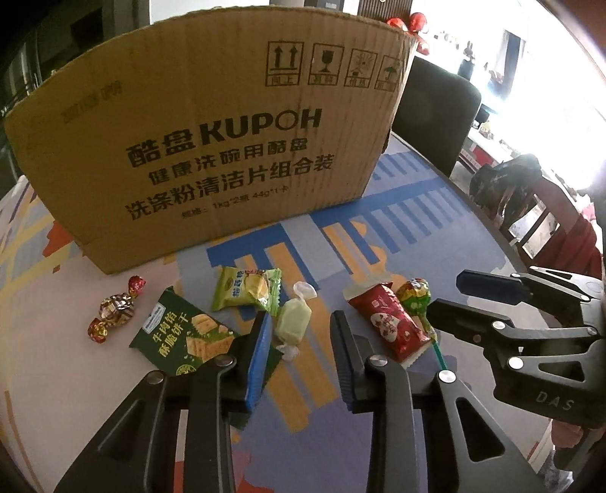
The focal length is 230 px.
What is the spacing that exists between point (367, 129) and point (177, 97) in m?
0.11

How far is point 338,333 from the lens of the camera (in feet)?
0.32

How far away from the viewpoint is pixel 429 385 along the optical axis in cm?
6.3

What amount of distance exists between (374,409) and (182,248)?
15.7 cm

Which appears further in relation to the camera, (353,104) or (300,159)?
(300,159)

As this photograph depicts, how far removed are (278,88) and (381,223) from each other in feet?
0.46

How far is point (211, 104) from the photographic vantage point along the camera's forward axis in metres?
0.08

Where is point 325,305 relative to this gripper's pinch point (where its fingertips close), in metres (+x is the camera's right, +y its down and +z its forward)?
(0.017, -0.004, 0.019)

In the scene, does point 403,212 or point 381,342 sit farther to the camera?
point 403,212

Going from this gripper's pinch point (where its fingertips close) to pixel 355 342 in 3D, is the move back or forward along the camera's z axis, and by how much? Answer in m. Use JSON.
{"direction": "back", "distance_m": 0.041}

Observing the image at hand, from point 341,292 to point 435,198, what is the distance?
16.8cm

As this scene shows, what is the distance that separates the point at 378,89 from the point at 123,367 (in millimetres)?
237

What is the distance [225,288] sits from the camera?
0.14 meters

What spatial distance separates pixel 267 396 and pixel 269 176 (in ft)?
0.43

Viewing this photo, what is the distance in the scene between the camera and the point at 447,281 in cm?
16.7

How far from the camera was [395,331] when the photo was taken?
0.407ft

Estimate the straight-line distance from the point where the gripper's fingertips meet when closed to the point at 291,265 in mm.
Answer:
44

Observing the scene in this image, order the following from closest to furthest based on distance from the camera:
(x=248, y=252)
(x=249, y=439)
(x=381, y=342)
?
(x=249, y=439), (x=381, y=342), (x=248, y=252)

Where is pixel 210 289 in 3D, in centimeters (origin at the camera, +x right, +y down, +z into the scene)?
(-6.0, 2.2, 14.7)

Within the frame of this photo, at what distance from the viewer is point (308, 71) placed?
0.08 metres

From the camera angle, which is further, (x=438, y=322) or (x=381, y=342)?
(x=381, y=342)

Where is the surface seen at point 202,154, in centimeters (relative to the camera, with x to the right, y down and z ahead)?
(-5.0, -5.3, 10.2)

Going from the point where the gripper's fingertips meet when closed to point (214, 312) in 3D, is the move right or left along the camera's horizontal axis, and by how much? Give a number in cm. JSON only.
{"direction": "left", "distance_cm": 5.5}

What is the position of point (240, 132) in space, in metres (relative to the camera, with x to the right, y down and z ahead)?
(-0.030, -0.062, 0.102)

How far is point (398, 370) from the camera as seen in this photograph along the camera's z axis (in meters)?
0.07

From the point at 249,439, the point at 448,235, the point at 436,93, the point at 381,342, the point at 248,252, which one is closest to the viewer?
the point at 249,439

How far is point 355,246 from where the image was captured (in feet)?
0.58
